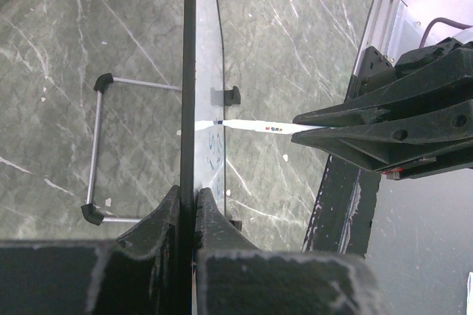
Input: How far should you strafe to line up with the marker?
Output: 0.074 m to the right
Input: If the hand keeps moving straight where it points, how far until the fingertips are level with the marker?
Output: 0.097 m
